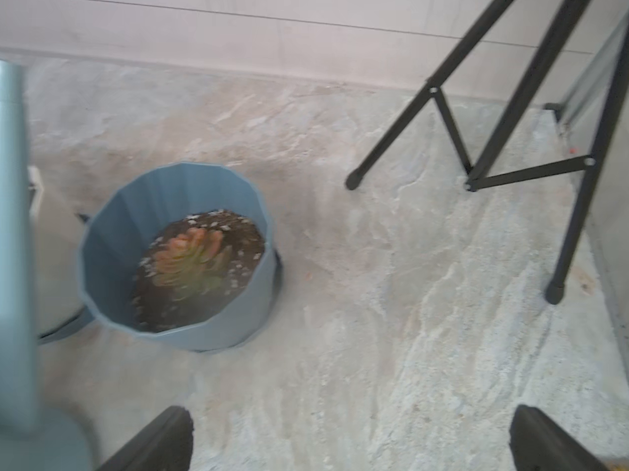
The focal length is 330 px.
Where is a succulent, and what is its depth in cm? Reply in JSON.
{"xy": [192, 259], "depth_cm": 28.6}
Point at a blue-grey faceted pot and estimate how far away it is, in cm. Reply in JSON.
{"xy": [182, 189], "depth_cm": 31.5}
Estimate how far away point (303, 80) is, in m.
0.544
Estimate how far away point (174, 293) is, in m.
0.282
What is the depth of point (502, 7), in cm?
25.1
